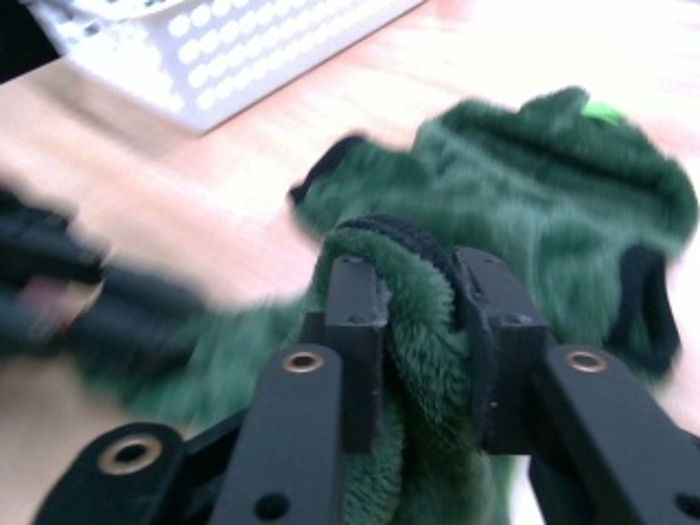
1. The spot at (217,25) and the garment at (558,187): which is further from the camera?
the spot at (217,25)
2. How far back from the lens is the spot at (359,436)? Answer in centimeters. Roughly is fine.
around 8 cm
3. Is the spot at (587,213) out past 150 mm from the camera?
yes
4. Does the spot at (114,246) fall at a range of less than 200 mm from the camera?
no
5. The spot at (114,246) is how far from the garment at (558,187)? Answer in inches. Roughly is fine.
around 9 in
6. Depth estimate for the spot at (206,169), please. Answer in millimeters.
around 295 mm
